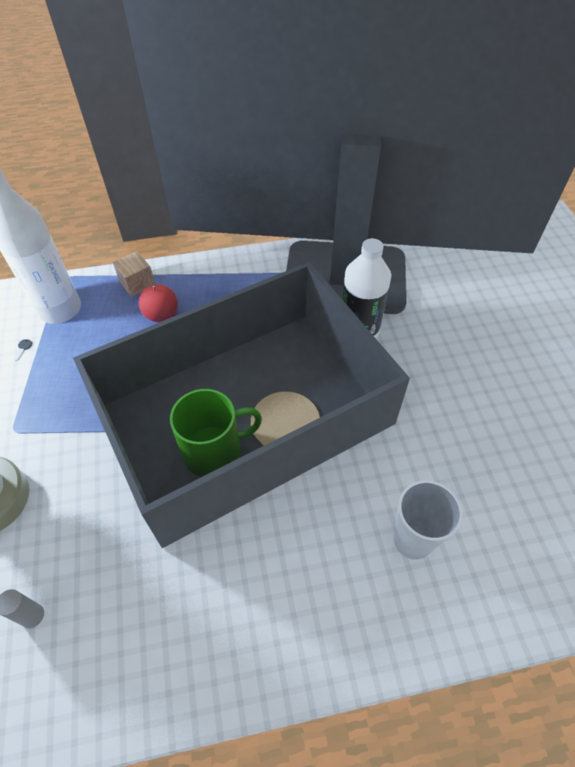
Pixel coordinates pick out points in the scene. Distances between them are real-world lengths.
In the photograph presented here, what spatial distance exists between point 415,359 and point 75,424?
54.8 centimetres

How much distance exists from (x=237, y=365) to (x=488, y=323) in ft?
1.444

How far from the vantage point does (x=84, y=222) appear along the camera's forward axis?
2.464m

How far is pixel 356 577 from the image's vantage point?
0.690 m

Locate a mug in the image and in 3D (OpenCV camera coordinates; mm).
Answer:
[207, 425], at (-120, 62, 800)

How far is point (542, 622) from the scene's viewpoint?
2.160 feet

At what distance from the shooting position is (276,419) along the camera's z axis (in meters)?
0.814

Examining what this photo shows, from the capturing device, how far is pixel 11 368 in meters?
0.883

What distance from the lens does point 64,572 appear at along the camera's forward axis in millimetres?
695

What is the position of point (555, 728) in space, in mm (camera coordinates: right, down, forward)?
(667, 860, 1343)

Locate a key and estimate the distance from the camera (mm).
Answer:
(22, 347), 904 mm

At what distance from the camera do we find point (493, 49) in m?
0.658

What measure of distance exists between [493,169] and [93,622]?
820 millimetres

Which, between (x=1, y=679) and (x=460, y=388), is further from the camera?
(x=460, y=388)

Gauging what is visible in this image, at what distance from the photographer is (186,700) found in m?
0.613

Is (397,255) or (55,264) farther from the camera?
(397,255)

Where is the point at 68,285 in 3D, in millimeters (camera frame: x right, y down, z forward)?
(-368, -165, 905)

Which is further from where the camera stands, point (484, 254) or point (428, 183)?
point (484, 254)

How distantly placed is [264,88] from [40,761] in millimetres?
851
